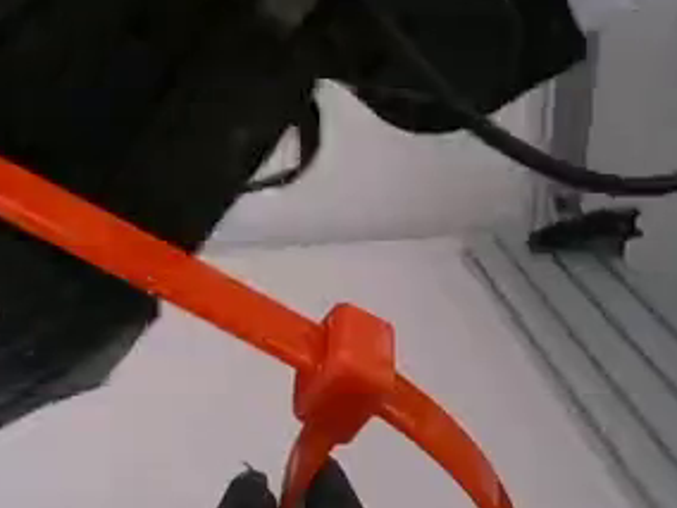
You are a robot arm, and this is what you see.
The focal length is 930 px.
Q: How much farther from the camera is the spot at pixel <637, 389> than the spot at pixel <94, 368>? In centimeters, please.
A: ~55.6 cm
